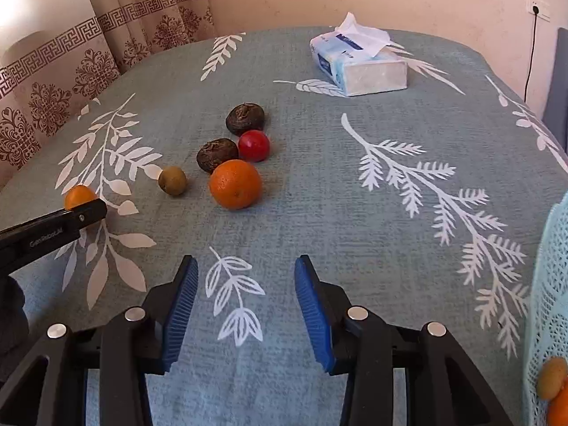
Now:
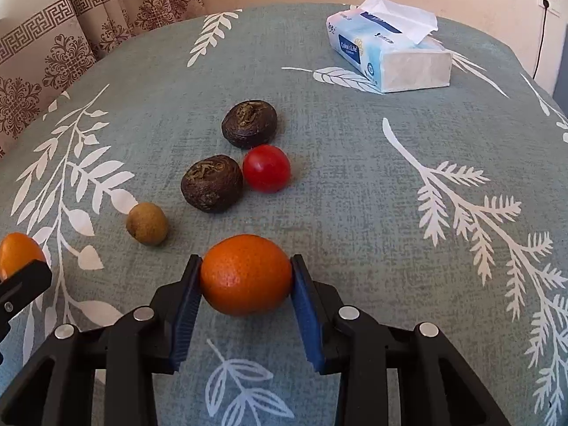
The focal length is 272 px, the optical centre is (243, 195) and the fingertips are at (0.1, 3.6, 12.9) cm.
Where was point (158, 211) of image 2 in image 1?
[181, 171]
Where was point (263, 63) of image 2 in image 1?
[258, 78]
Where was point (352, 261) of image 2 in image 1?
[307, 198]
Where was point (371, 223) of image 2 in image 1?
[323, 177]
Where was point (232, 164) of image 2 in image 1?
[231, 143]
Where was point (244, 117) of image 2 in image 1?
[241, 113]
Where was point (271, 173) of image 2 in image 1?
[256, 147]
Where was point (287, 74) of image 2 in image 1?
[276, 85]
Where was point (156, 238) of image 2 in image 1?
[179, 187]
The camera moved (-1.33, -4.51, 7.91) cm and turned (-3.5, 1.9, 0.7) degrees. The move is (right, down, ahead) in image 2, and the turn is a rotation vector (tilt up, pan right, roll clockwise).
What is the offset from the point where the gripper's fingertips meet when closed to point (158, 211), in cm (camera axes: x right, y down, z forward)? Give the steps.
In image 1: (181, 171)
Lens distortion: small
Without the rotation = (181, 171) rotated by (3.5, -1.9, -0.7) degrees = (171, 155)
Disparity in y = 155 - 211 = -56 px
Pixels from centre = 155 - 195 = -40 px
Depth = (focal length * move down - pixels from centre * move ahead) / disparity = (272 * (-4.51) - (-40) * 7.91) / (-56) = (-1226.72 - (-316.4)) / (-56) = -910.32 / (-56) = 16.3 cm
Right of the camera ≈ -5.3 cm
Down from the camera ≈ 1.0 cm
Offset = (right, down, depth) - fingertips = (-5.3, 1.0, 16.3) - (0.1, 3.6, 12.9) = (-5.4, -2.6, 3.4) cm
Would closing now pinch that exact spot? no
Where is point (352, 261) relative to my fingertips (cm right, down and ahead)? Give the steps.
In image 1: (307, 198)
Lens distortion: small
Without the rotation = (307, 198) rotated by (3.5, -1.9, -0.7) degrees = (298, 181)
Disparity in y = 181 - 261 = -80 px
Pixels from centre = 181 - 195 = -14 px
Depth = (focal length * move down - pixels from centre * move ahead) / disparity = (272 * (-4.51) - (-14) * 7.91) / (-80) = (-1226.72 - (-110.74)) / (-80) = -1115.98 / (-80) = 13.9 cm
Right of the camera ≈ 6.1 cm
Down from the camera ≈ 3.7 cm
Offset = (right, down, depth) - fingertips = (6.1, 3.7, 13.9) - (0.1, 3.6, 12.9) = (6.0, 0.1, 1.0) cm
Would closing now pinch that exact spot? no
